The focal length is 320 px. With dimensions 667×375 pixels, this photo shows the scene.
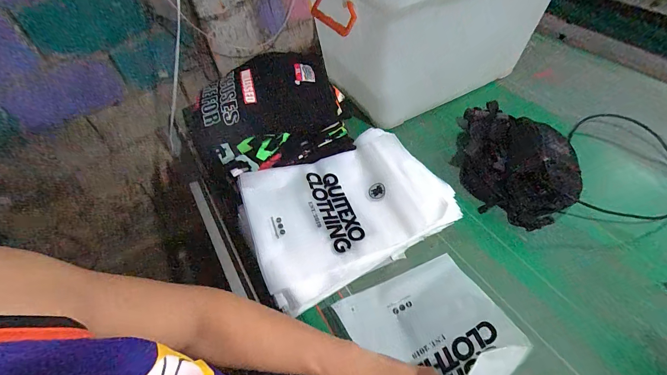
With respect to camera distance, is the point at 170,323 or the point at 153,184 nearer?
the point at 170,323

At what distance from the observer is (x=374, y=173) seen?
69.6 centimetres

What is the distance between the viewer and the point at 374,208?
65.6 centimetres

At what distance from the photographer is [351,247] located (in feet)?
2.00

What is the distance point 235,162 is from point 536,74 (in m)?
1.04

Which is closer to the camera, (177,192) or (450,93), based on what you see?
(177,192)

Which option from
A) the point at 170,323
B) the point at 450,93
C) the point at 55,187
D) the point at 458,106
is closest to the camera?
the point at 170,323

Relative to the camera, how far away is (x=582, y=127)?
80.1 centimetres

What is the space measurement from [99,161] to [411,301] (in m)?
0.64

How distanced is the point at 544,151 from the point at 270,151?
601 millimetres

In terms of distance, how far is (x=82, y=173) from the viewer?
0.60m

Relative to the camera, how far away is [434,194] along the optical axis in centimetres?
63.1

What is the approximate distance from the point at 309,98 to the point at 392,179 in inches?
9.88

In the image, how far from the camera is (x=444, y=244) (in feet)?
2.11

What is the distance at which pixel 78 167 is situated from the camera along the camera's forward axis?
59.6cm

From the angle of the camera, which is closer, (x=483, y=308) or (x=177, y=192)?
(x=483, y=308)

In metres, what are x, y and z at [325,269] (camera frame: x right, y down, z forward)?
(-0.014, 0.151, 0.584)

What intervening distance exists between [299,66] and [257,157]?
0.700 ft

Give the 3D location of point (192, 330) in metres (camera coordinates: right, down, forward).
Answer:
(-0.156, 0.158, 0.350)

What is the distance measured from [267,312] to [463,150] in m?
0.59

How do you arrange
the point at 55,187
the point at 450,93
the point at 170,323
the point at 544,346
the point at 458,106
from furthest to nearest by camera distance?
the point at 450,93 > the point at 458,106 > the point at 55,187 > the point at 544,346 > the point at 170,323

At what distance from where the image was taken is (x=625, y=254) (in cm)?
59.1

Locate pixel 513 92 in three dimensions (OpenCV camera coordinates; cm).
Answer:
(56.7, -29.9, 99.5)
